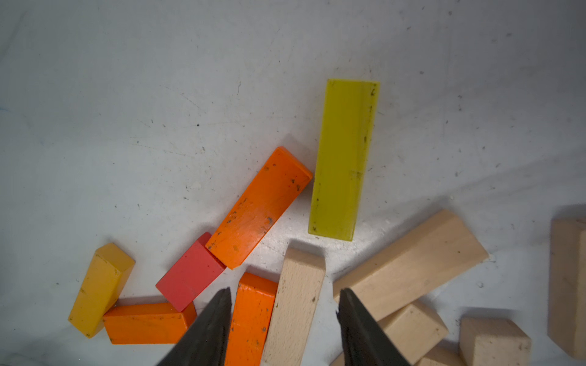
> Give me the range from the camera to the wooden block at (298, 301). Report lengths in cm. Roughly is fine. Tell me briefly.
Approximately 14 centimetres.
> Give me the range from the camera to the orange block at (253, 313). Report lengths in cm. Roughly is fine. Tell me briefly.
Approximately 15 centimetres.
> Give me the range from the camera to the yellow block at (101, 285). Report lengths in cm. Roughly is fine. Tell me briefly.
Approximately 18 centimetres.
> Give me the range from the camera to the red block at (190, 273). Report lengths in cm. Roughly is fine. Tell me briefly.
Approximately 16 centimetres.
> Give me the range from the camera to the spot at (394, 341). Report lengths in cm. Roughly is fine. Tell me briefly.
Approximately 14 centimetres.
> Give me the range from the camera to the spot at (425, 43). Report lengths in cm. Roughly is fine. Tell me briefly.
Approximately 12 centimetres.
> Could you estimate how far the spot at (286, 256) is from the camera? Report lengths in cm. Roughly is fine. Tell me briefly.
Somewhere near 14 centimetres.
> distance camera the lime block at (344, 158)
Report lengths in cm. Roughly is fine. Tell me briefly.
Approximately 12 centimetres.
